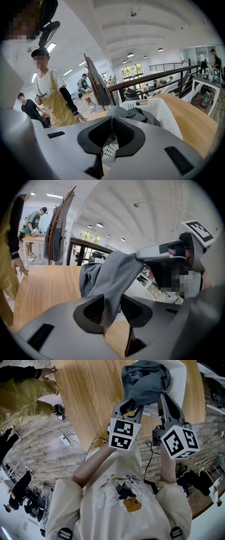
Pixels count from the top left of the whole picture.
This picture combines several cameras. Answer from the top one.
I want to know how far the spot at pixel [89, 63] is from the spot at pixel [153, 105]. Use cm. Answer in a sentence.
In the real scene, the spot at pixel [89, 63] and the spot at pixel [153, 105] are separated by 109.4 centimetres, point to point.
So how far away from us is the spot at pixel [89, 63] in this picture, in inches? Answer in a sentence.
From where the picture was taken, the spot at pixel [89, 63] is about 34.9 inches away.
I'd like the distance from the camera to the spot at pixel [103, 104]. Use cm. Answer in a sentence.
The camera sees the spot at pixel [103, 104] at a depth of 110.8 centimetres.
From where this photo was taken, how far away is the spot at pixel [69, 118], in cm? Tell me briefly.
The spot at pixel [69, 118] sits 46.6 centimetres from the camera.
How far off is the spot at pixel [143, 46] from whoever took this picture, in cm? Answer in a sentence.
From the lens, the spot at pixel [143, 46] is about 357.3 centimetres away.
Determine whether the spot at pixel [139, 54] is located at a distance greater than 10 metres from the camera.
No
